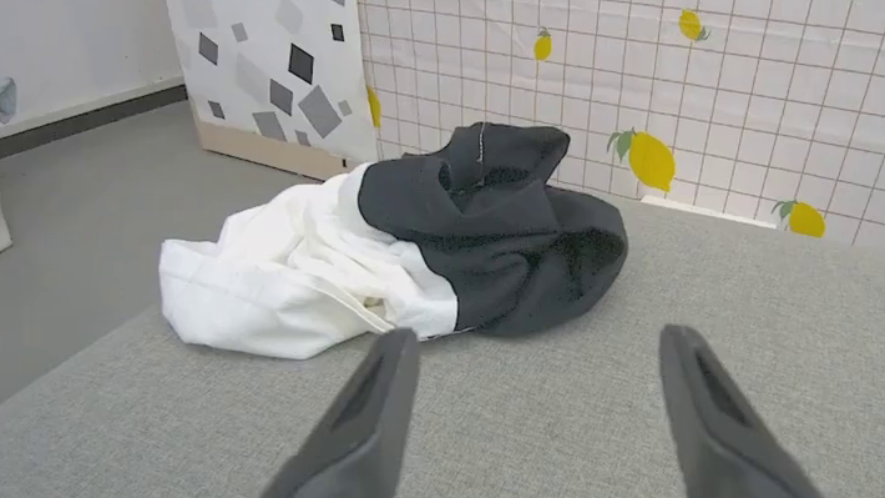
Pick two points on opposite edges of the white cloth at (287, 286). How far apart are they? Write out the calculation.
Physical span ≈ 13.9 cm
Edge pixels: (171, 324), (416, 245)
Apparent span = sqrt((416 - 171)^2 + (324 - 245)^2) = 257 px
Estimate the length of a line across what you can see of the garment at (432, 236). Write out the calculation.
Physical span ≈ 25.9 cm
Edge pixels: (160, 267), (619, 215)
Apparent span = sqrt((619 - 160)^2 + (267 - 215)^2) = 462 px
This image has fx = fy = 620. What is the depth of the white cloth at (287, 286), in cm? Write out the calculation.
Distance from the camera = focal length * physical span / apparent span = 620 * 13.9 / 257 = 33.5 cm
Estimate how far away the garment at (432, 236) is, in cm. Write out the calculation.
Distance from the camera = focal length * physical span / apparent span = 620 * 25.9 / 462 = 34.8 cm
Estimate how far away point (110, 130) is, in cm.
163.5
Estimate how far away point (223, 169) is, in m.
1.44
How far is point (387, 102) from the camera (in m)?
1.16
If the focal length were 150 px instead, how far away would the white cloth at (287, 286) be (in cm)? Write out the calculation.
Distance from the camera = focal length * physical span / apparent span = 150 * 13.9 / 257 = 8.1 cm
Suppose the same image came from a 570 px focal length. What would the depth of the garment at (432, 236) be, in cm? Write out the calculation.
Distance from the camera = focal length * physical span / apparent span = 570 * 25.9 / 462 = 32.0 cm
